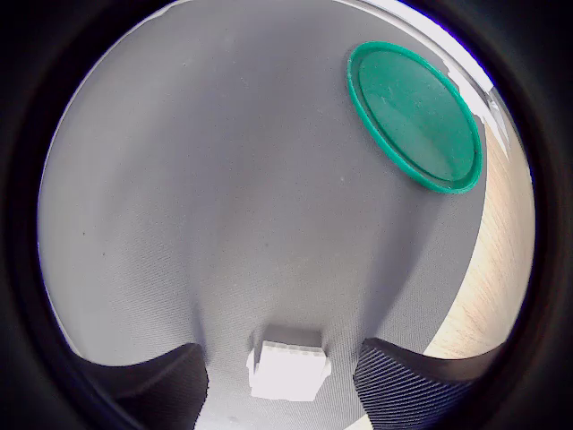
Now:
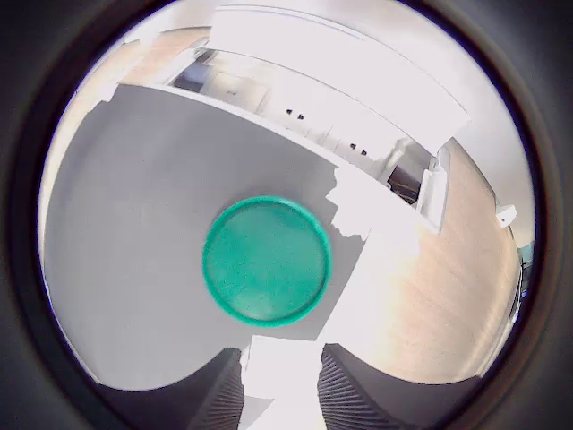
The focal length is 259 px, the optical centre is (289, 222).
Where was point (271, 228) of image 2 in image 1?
[419, 76]
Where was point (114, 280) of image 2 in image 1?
[138, 141]
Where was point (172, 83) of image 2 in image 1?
out of view
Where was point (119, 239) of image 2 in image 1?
[172, 75]
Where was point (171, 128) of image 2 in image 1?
out of view
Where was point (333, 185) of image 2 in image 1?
[448, 71]
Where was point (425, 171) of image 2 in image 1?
[488, 101]
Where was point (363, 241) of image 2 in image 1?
[483, 125]
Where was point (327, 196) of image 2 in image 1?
[448, 75]
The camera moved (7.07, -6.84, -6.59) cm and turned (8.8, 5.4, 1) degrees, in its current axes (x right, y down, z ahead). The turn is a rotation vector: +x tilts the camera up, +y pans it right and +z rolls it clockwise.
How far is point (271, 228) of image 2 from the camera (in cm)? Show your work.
Same point in image 1: (419, 76)
Lens distortion: too large to triangulate
Depth ≈ 17.0 cm
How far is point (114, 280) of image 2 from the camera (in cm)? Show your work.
Same point in image 1: (138, 141)
Lens distortion: too large to triangulate
Depth ≈ 14.4 cm
